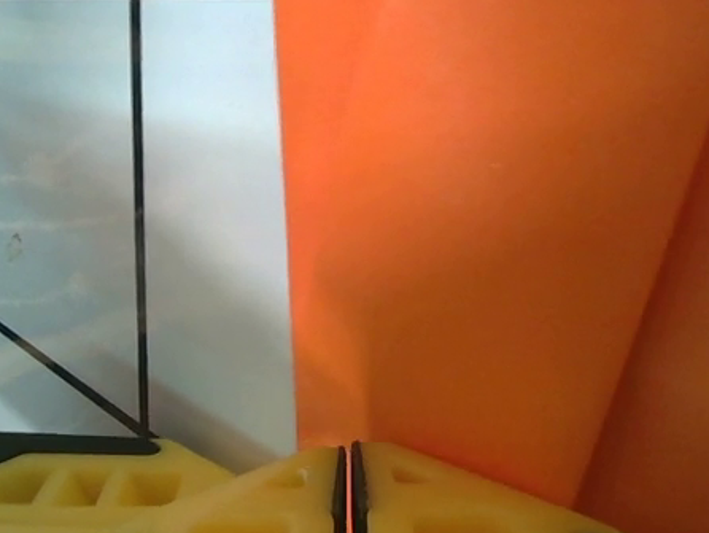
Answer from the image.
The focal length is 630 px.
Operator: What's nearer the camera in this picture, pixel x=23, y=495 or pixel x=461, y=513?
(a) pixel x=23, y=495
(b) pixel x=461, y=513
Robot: (b)
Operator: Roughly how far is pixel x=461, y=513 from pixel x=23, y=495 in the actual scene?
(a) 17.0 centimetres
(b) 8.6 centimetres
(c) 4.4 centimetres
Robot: (b)
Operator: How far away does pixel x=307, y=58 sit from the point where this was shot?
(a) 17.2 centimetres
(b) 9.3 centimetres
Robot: (b)
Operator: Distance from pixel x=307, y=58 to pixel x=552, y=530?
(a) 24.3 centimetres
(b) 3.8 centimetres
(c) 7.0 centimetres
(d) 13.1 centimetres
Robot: (c)
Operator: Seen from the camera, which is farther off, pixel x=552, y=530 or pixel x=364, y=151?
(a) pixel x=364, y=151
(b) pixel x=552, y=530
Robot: (a)
